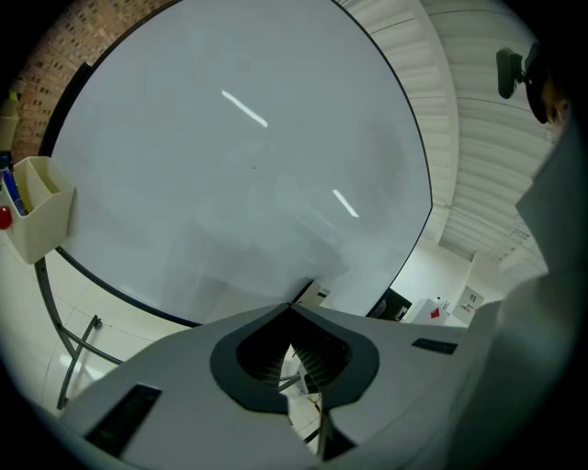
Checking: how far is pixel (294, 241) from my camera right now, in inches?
11.0

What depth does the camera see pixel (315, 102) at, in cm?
19.8

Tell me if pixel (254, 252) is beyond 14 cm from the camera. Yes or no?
Yes

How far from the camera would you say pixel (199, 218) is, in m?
0.193

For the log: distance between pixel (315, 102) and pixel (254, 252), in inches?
11.8

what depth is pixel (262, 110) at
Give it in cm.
17.4

